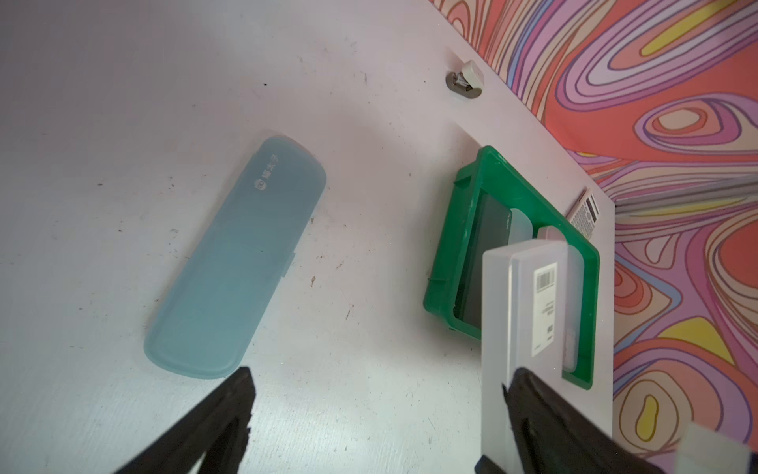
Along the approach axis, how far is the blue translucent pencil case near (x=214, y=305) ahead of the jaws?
About 0.116 meters
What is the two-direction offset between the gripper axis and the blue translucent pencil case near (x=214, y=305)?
Left: 0.143 meters, down: 0.068 meters
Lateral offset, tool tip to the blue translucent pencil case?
Left: 0.143 meters
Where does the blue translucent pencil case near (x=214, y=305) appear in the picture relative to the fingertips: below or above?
Above
